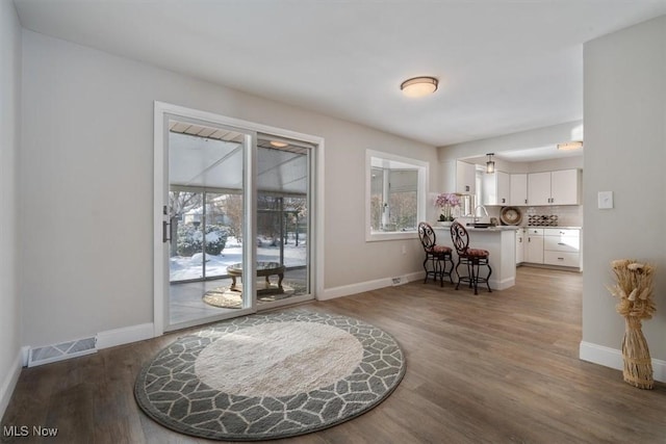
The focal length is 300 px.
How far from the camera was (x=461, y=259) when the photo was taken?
5.14 meters

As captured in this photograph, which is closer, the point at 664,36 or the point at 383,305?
the point at 664,36

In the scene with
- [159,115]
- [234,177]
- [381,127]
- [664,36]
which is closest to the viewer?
[664,36]

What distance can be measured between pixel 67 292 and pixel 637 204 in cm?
437

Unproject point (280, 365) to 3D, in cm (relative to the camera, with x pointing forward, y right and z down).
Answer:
(224, -39, 106)

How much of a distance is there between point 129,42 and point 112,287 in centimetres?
204

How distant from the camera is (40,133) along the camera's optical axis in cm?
233

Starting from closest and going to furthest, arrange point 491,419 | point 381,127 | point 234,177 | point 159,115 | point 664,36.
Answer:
point 491,419, point 664,36, point 159,115, point 234,177, point 381,127

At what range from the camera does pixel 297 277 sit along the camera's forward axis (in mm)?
4082

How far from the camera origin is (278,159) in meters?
3.82

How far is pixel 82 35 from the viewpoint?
2373mm

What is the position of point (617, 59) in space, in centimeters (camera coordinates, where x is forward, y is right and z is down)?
(229, 214, -122)

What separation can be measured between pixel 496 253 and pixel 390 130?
8.45 ft

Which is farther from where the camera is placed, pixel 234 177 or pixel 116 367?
pixel 234 177

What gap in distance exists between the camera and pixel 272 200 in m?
3.76

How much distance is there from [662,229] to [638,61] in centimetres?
121

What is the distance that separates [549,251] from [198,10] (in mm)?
7565

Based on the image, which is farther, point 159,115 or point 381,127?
point 381,127

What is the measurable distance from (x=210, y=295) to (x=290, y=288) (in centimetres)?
102

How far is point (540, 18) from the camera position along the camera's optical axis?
2.16 m

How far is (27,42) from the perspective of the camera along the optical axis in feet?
7.50

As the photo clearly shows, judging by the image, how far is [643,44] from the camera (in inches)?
85.7

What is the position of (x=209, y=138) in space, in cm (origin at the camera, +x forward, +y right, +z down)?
(328, -133, -90)
